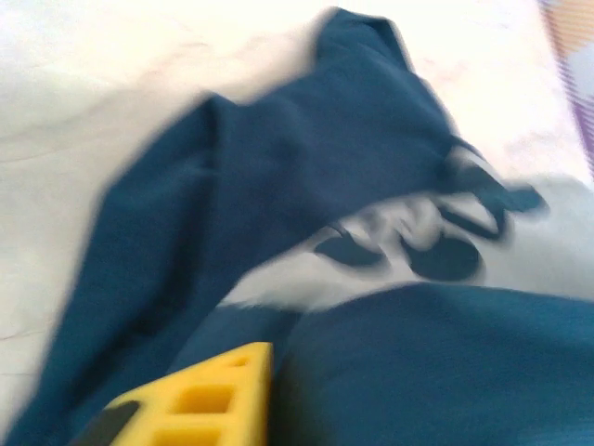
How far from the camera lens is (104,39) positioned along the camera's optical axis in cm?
24.6

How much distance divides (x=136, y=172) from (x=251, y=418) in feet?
0.686

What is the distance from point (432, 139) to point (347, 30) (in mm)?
131

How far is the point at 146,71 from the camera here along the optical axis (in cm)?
25.5

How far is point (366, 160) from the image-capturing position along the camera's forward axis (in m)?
0.277

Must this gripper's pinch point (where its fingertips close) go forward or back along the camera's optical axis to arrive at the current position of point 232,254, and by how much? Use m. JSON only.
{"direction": "forward", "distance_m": 0.136}

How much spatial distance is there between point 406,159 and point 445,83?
192 millimetres

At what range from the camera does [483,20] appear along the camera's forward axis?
1.597 feet

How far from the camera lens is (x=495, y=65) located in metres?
0.478

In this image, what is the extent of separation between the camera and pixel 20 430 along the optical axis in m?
0.181

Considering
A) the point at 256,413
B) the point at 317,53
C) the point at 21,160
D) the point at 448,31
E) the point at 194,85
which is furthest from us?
the point at 448,31

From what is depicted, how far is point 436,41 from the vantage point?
427 millimetres

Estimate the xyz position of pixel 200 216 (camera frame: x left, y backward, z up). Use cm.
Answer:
(5.8, -23.1, 0.5)

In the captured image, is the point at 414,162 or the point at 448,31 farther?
the point at 448,31

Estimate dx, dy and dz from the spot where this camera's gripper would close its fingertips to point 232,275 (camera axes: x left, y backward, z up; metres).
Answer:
(0.037, -0.131, 0.004)

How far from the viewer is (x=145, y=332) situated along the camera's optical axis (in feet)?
0.685

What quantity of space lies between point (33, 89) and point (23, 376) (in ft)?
0.544

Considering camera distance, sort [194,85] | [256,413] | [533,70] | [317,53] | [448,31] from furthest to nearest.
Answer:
[533,70], [448,31], [317,53], [194,85], [256,413]

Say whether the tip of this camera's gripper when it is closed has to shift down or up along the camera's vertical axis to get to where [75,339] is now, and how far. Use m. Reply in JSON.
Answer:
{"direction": "down", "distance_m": 0.026}

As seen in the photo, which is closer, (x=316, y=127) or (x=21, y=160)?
(x=21, y=160)

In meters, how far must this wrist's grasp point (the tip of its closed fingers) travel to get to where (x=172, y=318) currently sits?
0.141

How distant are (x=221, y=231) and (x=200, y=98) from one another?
4.25 inches

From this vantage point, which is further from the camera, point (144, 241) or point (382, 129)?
point (382, 129)

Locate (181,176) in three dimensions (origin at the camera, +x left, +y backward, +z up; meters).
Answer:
(0.070, -0.233, 0.031)

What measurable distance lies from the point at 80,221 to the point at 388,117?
0.237 metres

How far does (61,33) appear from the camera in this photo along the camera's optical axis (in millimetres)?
234

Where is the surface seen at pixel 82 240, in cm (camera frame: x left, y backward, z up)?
(12.5, -21.6, -1.0)
